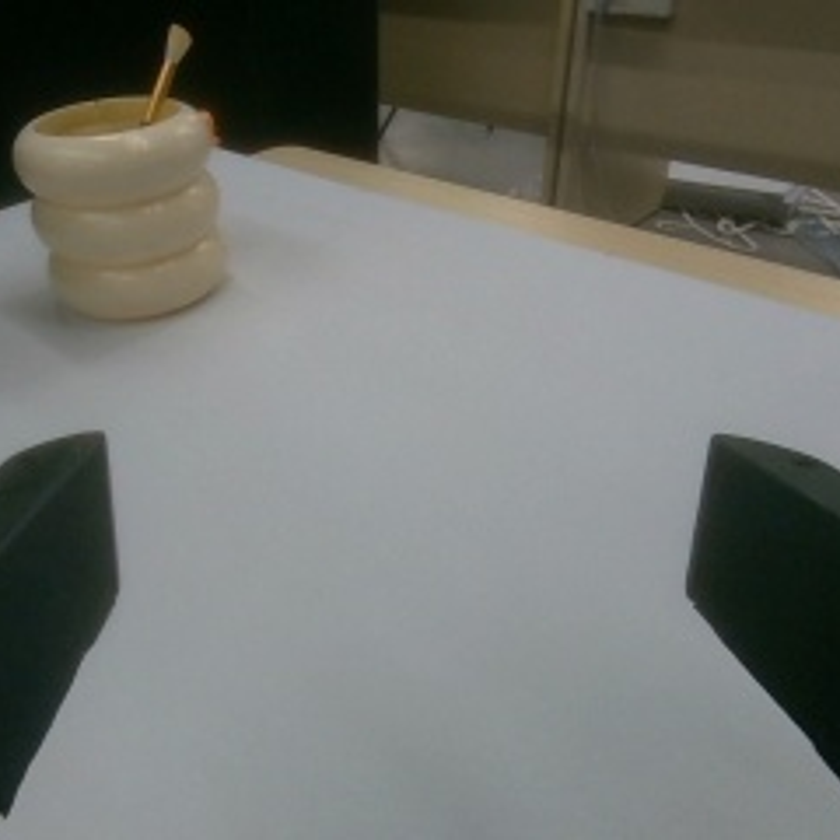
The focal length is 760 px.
Prompt: Please work out how wide the cup is. In inches, please. Reply in plain English.
Response: The physical width of the cup comes out to 3.9in.

